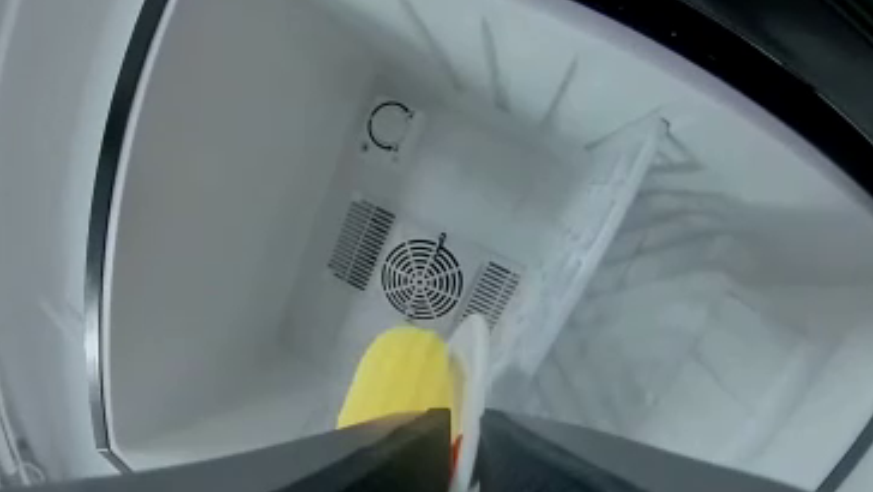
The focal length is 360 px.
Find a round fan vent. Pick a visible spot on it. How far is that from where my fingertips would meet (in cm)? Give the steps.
Where the fingertips would meet: at (442, 401), depth ≈ 10.7 cm
Round fan vent: at (420, 272), depth ≈ 34.4 cm
Ahead = object depth - fingertip depth = 34.4 - 10.7 = 23.7 cm
Right of the fingertips ≈ -3.5 cm
Down from the fingertips ≈ -1.3 cm
Distance = sqrt(ahead^2 + right^2 + down^2) = sqrt(23.7^2 + (-3.5)^2 + (-1.3)^2) = 24.0 cm
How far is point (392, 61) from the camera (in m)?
0.287
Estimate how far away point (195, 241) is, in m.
0.216
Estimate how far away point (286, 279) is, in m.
0.359
